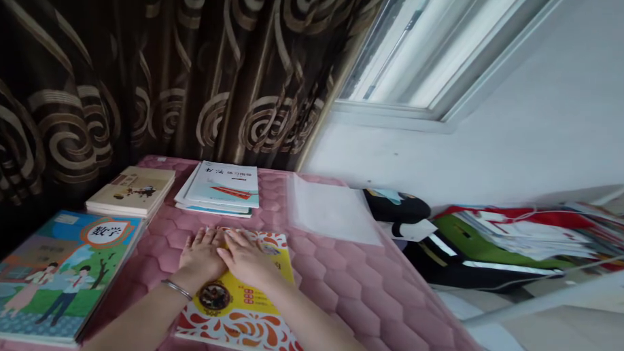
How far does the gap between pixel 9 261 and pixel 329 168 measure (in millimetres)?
1170

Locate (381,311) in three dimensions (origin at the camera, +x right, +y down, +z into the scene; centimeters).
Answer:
(11.0, 32.2, 48.0)

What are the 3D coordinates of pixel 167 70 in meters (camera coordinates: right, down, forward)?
(-0.431, -0.465, 0.578)

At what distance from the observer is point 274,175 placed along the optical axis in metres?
0.84

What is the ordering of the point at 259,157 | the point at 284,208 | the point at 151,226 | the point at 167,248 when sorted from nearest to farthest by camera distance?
the point at 167,248
the point at 151,226
the point at 284,208
the point at 259,157

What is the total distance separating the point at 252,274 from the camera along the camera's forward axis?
0.34 meters

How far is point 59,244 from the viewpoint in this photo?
0.24 meters

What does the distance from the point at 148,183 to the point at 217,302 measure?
1.239ft

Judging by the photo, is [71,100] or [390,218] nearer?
[71,100]

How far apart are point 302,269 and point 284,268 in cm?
5.9

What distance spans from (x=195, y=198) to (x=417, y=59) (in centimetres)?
125.6

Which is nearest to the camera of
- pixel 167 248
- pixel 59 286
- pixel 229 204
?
pixel 59 286

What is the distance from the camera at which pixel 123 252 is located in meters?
0.29

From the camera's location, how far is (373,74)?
1.53m

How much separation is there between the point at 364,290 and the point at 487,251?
1.19 meters

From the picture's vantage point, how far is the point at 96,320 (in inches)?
8.37

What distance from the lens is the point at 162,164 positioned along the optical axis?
677 mm

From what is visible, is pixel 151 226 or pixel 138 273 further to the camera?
pixel 151 226

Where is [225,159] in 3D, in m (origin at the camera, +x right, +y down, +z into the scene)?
(-0.342, -0.093, 0.872)

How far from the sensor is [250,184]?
27.78 inches

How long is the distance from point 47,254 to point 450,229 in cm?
174.9

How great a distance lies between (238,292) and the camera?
35.8cm

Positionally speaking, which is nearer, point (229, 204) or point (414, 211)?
point (229, 204)
